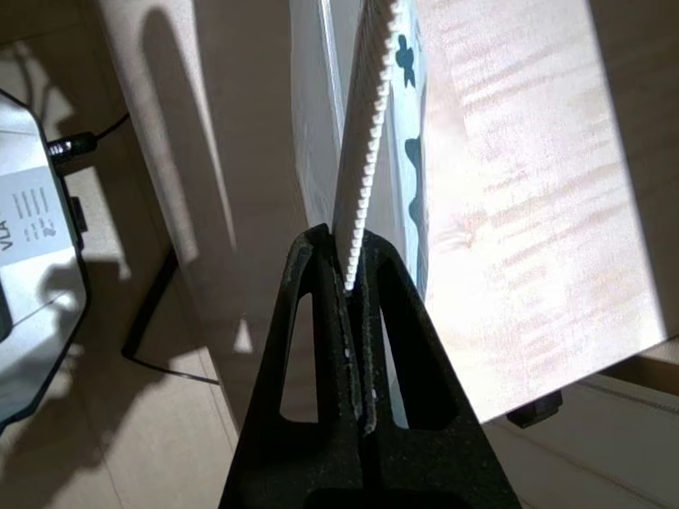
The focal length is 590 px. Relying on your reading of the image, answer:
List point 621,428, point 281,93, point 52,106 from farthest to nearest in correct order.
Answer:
1. point 52,106
2. point 621,428
3. point 281,93

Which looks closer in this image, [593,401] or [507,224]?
[507,224]

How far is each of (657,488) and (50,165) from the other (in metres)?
0.74

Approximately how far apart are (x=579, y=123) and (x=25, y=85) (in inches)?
34.47

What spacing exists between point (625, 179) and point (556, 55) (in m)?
0.07

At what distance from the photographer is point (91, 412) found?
91.4 centimetres

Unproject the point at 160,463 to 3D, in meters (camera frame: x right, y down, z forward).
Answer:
(-0.299, 0.349, 0.952)

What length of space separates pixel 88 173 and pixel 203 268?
755 mm

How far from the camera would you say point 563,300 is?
29.3cm

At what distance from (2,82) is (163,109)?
2.660 ft

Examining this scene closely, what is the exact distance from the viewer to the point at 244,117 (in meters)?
0.24

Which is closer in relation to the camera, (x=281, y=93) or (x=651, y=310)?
(x=281, y=93)

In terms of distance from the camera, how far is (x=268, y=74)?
0.24m

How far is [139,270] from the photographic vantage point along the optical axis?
945 mm

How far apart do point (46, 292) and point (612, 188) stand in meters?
0.61

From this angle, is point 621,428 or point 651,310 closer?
point 651,310

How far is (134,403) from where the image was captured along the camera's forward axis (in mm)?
937

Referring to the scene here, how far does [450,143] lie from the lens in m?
0.27

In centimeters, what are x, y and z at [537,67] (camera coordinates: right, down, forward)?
(9.2, -8.8, 28.6)

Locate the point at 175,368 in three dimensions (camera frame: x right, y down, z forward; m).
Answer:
(-0.274, 0.189, 0.958)

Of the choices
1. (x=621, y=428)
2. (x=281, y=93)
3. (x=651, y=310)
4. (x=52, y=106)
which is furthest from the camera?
(x=52, y=106)

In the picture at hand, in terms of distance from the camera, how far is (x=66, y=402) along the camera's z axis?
900mm

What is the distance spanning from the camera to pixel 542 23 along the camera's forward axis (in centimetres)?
28.7
